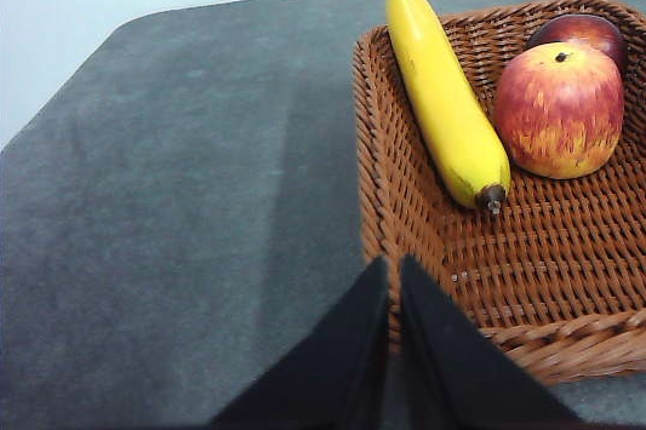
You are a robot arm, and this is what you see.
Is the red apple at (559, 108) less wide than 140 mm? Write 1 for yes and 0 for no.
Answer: 1
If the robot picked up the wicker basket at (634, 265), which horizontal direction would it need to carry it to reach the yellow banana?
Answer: left
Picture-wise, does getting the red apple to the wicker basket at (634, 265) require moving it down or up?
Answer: down
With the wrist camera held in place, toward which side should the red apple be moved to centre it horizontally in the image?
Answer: left
